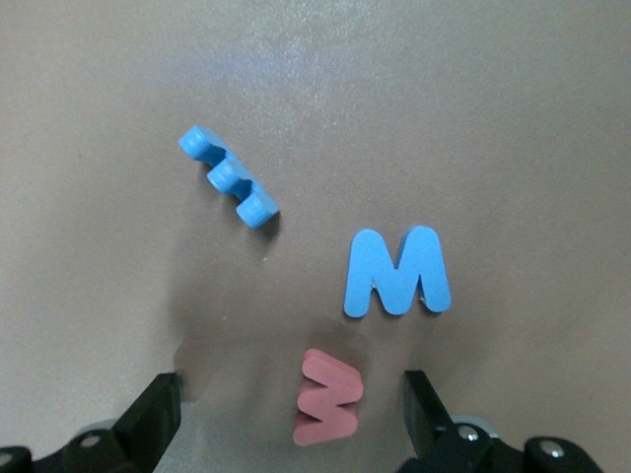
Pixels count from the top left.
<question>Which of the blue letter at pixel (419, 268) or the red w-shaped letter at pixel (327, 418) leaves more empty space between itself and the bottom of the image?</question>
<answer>the blue letter</answer>
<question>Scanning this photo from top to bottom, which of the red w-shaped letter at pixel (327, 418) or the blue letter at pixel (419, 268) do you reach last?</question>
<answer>the red w-shaped letter</answer>
